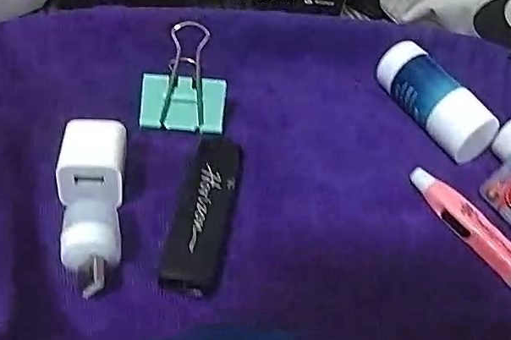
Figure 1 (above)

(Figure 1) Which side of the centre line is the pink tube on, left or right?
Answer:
Right
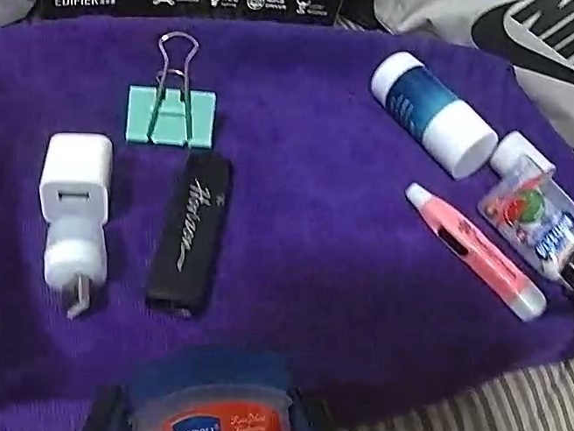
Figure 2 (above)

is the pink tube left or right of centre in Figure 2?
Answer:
Right
